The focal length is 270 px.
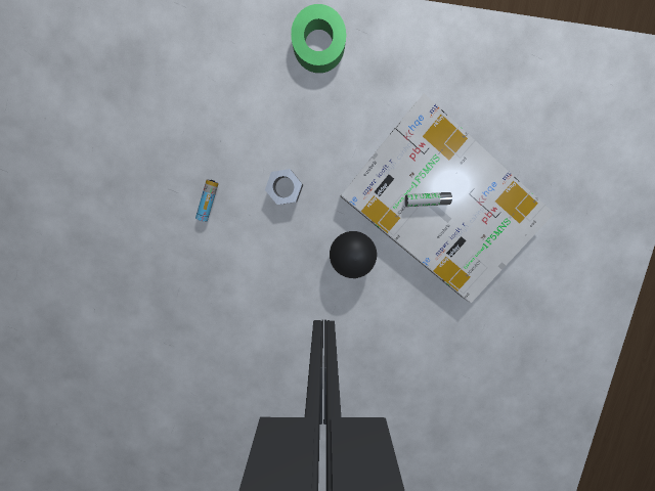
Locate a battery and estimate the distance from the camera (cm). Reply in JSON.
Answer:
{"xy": [428, 199], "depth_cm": 30.6}

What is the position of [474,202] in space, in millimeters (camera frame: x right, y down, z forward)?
(173, -51, 321)

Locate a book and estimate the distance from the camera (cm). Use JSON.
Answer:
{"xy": [457, 227], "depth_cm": 32.6}

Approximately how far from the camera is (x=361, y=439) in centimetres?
6.3

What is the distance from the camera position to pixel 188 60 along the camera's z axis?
0.317 m

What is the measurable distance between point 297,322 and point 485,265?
0.250 metres

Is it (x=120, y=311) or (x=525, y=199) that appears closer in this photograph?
(x=525, y=199)

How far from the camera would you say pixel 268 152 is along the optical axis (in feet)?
1.097

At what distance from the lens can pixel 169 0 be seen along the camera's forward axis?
1.006 feet

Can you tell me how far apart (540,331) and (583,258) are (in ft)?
0.370

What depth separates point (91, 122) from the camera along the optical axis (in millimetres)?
326

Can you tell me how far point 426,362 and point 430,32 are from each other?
0.416 meters

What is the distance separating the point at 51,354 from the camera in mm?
373

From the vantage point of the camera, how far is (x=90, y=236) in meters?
0.348

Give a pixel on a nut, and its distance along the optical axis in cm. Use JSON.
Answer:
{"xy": [273, 186], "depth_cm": 32.7}

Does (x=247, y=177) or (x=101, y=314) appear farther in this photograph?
(x=101, y=314)

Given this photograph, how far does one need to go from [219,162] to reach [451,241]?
0.981ft

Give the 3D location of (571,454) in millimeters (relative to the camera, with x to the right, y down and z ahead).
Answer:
(366, 314, 410)

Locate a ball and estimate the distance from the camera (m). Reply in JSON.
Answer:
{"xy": [353, 255], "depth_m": 0.299}

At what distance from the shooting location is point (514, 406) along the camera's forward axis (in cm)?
39.5

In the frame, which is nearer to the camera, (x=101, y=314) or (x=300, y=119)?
(x=300, y=119)
